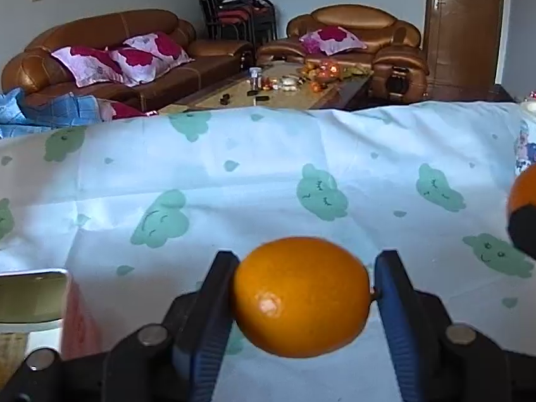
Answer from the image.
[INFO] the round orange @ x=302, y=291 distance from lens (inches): 3.7
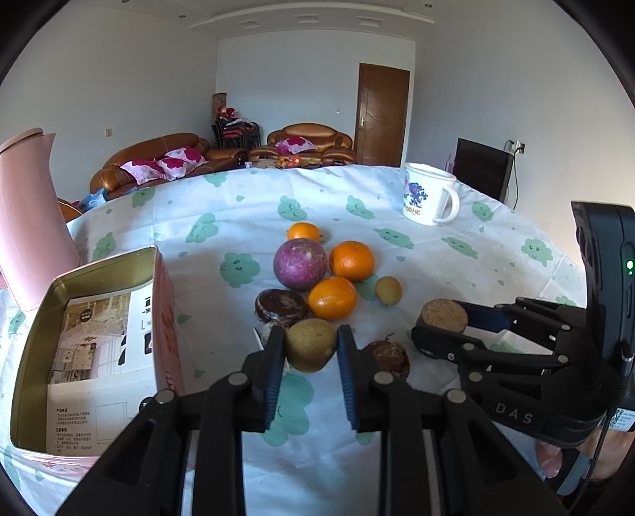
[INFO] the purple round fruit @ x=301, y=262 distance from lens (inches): 8.2
